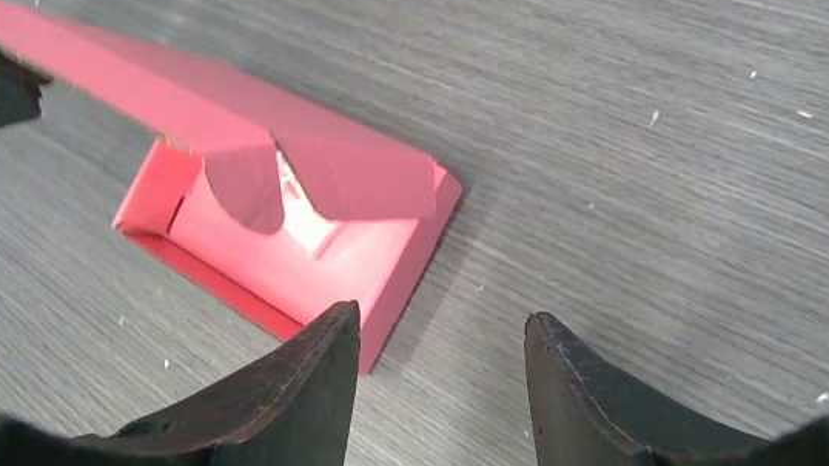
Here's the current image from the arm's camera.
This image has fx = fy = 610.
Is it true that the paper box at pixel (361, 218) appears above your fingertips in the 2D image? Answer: yes
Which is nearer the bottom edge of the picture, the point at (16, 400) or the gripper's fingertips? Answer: the point at (16, 400)
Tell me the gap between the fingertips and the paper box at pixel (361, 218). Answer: 38 millimeters
